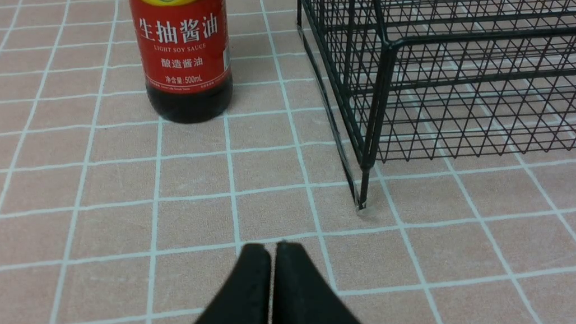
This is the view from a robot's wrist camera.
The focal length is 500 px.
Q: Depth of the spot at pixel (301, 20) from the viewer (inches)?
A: 19.0 inches
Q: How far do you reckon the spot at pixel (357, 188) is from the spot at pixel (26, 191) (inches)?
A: 8.4 inches
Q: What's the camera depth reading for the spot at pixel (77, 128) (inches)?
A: 14.5 inches
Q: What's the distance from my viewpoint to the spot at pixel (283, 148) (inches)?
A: 14.1 inches
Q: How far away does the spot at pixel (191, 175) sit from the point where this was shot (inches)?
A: 13.2 inches
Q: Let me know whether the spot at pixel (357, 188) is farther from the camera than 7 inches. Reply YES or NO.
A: YES
